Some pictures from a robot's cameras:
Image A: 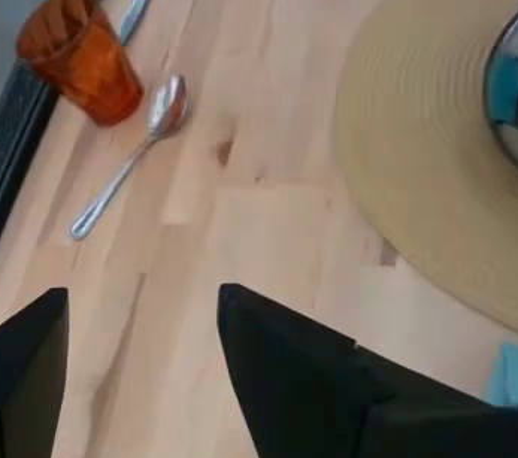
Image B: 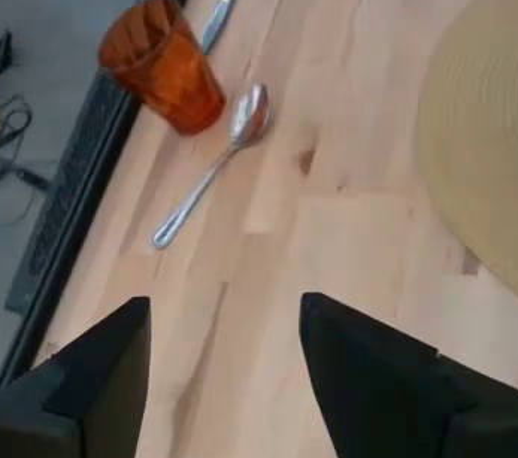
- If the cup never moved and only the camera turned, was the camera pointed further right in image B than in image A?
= no
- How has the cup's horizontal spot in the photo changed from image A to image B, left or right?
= right
